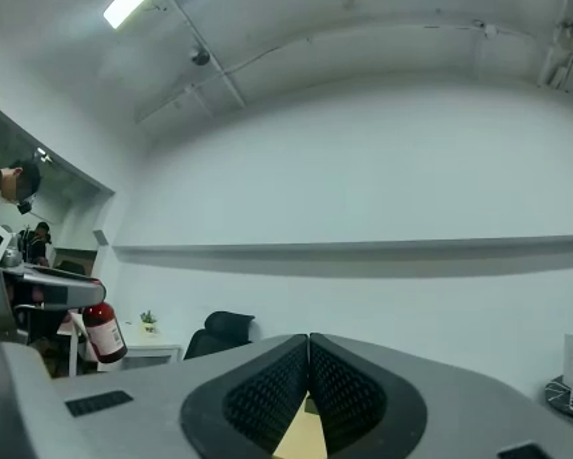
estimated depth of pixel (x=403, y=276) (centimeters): 94.7
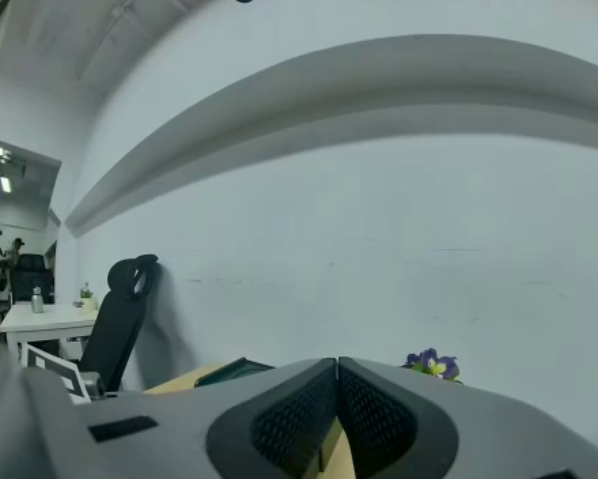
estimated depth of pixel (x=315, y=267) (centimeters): 46.8
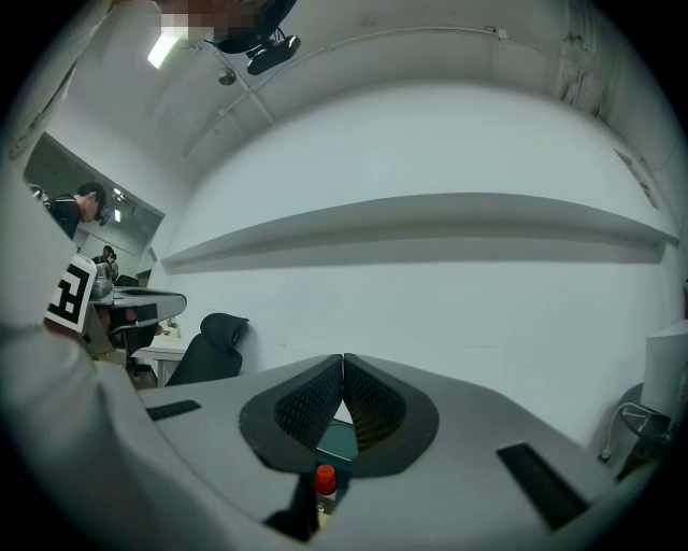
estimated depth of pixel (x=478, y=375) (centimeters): 36.5
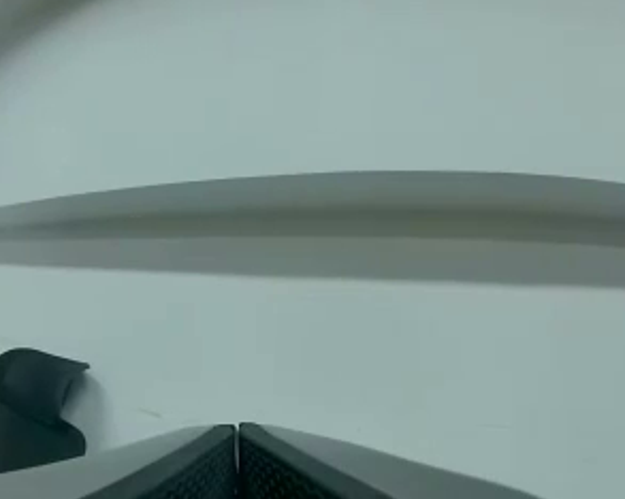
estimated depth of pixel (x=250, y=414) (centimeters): 60.5
